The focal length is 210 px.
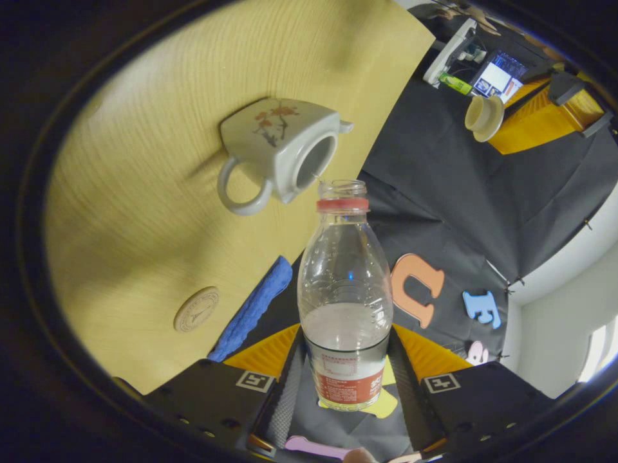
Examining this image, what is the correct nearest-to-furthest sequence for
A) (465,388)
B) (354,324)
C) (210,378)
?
(465,388), (210,378), (354,324)

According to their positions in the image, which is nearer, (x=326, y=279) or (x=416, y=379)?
(x=416, y=379)

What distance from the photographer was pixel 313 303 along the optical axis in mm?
109

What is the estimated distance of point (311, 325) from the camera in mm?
109

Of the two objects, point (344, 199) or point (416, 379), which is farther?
point (344, 199)

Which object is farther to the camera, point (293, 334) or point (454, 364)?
point (293, 334)

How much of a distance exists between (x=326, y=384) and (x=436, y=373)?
7.8 centimetres

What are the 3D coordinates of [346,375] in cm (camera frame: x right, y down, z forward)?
(1.8, 9.9, 9.9)

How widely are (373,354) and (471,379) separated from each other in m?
0.06

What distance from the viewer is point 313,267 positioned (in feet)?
0.36

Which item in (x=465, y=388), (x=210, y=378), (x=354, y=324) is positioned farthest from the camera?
(x=354, y=324)

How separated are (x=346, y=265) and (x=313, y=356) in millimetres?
70

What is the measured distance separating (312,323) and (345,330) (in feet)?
0.06

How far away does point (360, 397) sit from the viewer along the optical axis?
0.328 ft

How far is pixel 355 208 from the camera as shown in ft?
0.35

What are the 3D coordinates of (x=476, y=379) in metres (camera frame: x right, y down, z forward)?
(0.065, 0.068, 0.044)

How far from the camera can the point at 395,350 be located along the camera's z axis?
3.87 inches

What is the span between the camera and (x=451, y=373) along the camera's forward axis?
0.178ft

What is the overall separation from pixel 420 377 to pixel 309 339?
0.07m

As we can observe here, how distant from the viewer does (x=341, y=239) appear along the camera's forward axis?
109mm

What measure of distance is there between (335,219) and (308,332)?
7.5cm

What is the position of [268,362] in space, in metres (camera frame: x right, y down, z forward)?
(-0.024, 0.074, 0.087)

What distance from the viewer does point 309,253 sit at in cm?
11.6
